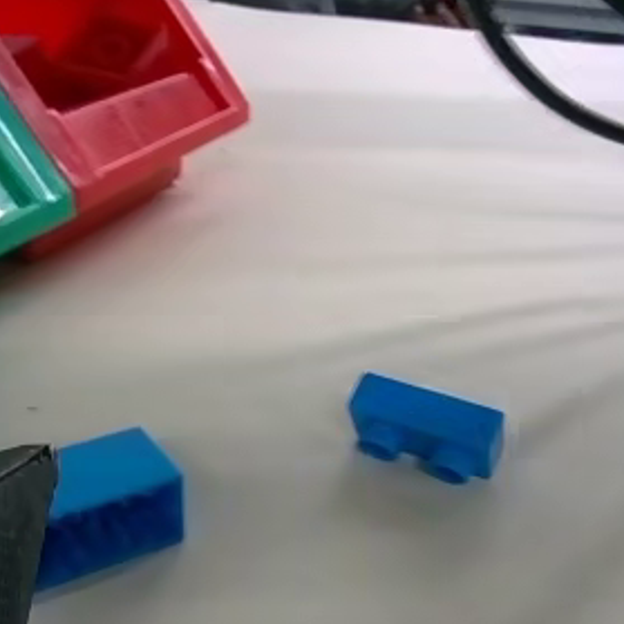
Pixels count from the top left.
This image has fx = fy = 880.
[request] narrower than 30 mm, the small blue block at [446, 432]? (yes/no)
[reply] yes
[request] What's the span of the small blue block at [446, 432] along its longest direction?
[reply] approx. 36 mm
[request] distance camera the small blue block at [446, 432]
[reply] approx. 195 mm
